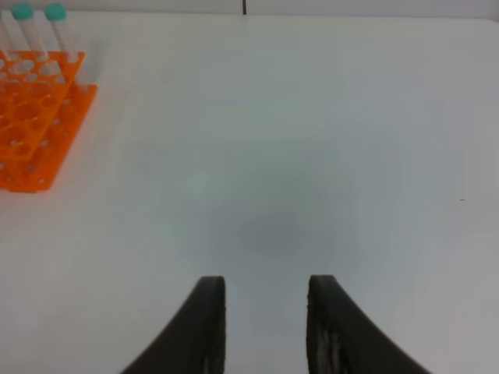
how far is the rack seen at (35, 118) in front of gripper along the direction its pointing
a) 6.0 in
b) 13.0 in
b) 13.0 in
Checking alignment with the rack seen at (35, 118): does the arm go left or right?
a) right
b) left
b) left
